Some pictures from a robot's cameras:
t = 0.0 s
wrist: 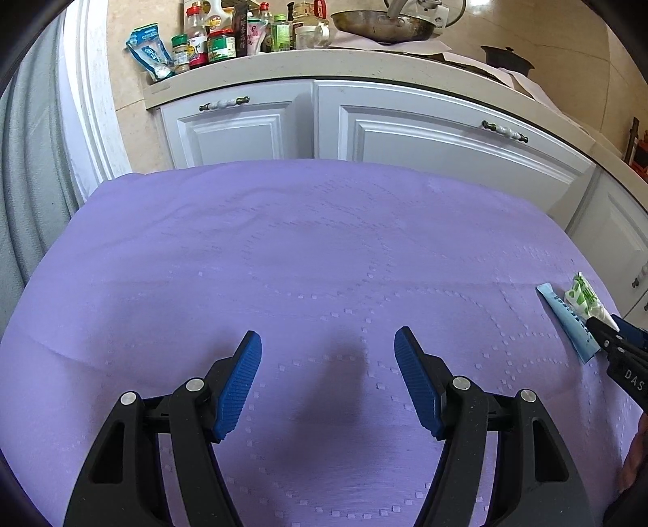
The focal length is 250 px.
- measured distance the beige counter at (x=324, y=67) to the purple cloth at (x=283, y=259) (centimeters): 41.5
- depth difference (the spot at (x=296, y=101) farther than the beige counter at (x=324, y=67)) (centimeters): 6.0
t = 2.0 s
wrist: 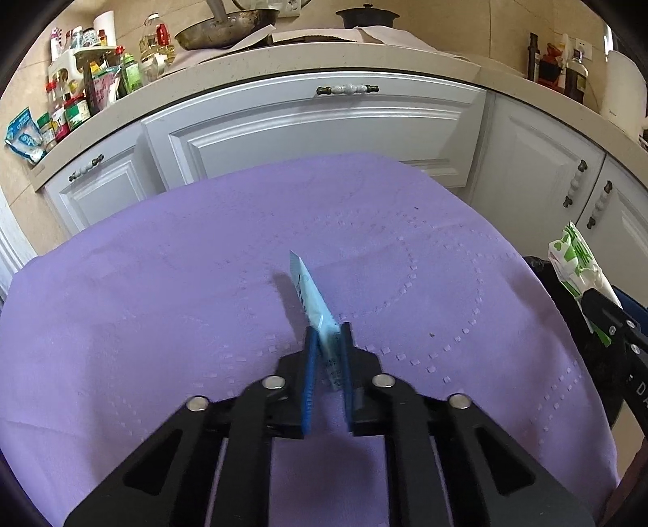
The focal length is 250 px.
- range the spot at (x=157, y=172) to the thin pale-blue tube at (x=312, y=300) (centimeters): 50.5
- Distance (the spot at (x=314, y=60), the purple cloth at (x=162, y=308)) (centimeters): 47.5
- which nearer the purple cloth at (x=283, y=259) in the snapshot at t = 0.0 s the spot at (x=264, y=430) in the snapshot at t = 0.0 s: spot at (x=264, y=430) in the snapshot at t = 0.0 s
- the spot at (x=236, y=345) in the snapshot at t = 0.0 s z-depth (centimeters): 13.5
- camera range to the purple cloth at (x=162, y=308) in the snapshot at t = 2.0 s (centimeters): 15.1
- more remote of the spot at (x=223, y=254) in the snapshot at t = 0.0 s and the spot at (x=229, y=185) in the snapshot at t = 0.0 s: spot at (x=229, y=185) in the snapshot at t = 0.0 s
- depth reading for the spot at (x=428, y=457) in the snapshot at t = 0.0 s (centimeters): 9.1
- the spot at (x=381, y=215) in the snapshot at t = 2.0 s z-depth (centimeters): 20.4
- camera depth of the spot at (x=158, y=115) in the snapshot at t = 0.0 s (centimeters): 41.4
